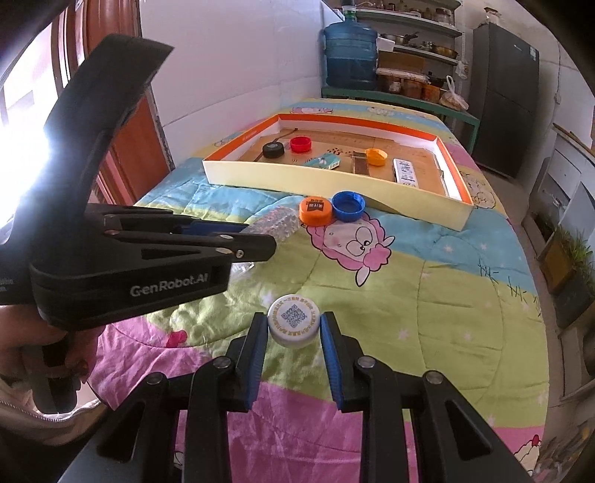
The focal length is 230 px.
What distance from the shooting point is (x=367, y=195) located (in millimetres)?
202

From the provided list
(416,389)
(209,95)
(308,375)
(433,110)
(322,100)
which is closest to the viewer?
(416,389)

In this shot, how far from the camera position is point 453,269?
0.515 feet

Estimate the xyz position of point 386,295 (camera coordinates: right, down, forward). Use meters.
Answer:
(0.063, 0.025, 0.147)

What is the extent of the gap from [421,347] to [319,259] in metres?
0.098

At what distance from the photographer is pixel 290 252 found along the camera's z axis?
0.179m

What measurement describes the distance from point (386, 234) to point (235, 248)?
0.127 meters

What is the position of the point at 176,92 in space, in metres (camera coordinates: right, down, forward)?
(-0.194, -0.273, 0.259)

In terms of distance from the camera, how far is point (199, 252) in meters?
0.088

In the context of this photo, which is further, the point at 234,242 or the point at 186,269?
the point at 234,242

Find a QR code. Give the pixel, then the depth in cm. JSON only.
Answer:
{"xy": [293, 319], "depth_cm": 12.0}

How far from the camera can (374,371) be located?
0.073 meters

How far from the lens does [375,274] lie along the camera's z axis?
16.0 cm

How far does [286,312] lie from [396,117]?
613mm

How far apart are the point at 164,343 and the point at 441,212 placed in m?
0.255

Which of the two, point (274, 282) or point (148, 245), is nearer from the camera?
point (148, 245)

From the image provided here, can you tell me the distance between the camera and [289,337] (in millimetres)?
113

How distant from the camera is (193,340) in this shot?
0.134m
